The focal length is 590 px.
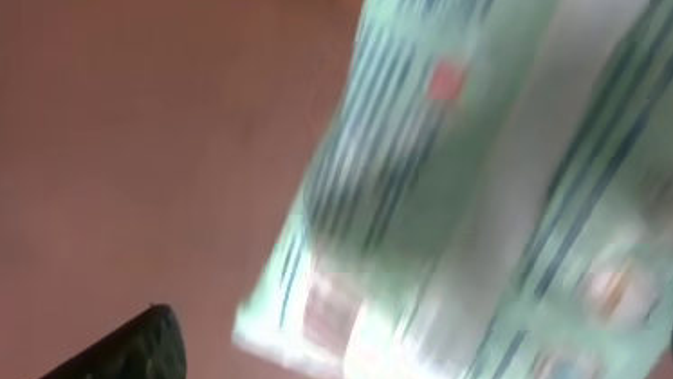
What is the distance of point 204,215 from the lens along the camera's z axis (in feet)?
0.532

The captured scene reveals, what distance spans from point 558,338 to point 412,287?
0.032 m

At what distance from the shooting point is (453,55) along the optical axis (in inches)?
4.43

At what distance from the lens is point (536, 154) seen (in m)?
0.108

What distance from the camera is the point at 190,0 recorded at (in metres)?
0.149

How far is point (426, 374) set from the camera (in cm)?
13.2

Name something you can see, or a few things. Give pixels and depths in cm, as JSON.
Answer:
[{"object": "blurred packet", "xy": [599, 120], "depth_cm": 10.1}]

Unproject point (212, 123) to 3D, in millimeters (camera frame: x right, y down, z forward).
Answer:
(-31, -17, 154)

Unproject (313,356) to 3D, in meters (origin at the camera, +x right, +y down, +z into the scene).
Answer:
(-0.005, 0.041, 0.152)

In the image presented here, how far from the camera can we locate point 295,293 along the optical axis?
15.0cm

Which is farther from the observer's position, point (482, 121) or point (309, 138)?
point (309, 138)

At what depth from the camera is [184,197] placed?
0.540 ft

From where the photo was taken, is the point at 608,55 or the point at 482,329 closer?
the point at 608,55

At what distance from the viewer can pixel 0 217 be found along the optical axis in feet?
0.682

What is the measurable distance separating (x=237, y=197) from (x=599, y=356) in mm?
93

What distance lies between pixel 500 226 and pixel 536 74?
1.22 inches

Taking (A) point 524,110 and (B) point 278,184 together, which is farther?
(B) point 278,184

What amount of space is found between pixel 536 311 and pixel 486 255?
1.5 centimetres
